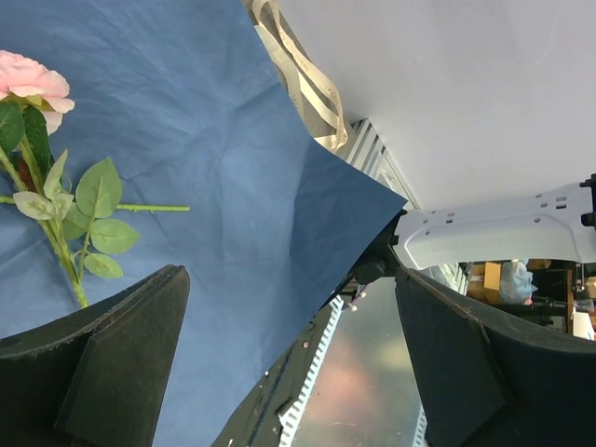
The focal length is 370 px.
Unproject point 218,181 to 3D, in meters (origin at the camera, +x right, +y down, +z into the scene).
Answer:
(-0.096, -0.053, 0.438)

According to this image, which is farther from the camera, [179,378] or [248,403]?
[248,403]

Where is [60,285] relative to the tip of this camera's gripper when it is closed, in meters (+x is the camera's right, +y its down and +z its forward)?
(-0.199, 0.033, 0.158)

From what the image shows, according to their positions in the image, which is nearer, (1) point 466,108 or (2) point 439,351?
(2) point 439,351

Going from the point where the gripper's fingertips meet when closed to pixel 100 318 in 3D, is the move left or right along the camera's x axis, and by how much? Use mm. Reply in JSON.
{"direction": "left", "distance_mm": 44}

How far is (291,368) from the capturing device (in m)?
0.49

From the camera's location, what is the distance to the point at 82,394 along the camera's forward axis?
7.4 centimetres

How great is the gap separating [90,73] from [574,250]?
47.9 cm

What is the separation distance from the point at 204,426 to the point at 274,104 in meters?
0.40

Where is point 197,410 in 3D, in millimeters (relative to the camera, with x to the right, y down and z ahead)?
(-107, 196, 384)

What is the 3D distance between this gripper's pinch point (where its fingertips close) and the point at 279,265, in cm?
33.2

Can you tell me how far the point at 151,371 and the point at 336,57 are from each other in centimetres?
64.1

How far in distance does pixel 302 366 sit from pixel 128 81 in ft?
1.34

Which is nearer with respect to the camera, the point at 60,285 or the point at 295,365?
the point at 60,285

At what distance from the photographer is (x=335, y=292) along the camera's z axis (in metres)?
0.51

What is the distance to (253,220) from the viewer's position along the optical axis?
1.535 ft

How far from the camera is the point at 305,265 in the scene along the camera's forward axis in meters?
0.47

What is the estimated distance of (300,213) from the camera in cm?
49.9

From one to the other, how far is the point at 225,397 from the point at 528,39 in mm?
626

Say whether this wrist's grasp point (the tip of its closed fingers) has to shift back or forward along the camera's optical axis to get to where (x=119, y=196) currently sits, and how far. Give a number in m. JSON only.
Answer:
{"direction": "forward", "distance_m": 0.173}

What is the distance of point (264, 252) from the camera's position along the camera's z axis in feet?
1.54

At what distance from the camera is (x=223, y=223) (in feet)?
1.44

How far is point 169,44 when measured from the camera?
1.334 ft

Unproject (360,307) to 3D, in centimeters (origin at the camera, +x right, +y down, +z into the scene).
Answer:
(10.6, 14.1, 62.7)

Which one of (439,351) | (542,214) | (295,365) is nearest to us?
(439,351)

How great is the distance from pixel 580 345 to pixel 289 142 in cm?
47.3

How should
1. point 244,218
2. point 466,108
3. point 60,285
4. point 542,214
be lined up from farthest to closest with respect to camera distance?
point 466,108 → point 244,218 → point 542,214 → point 60,285
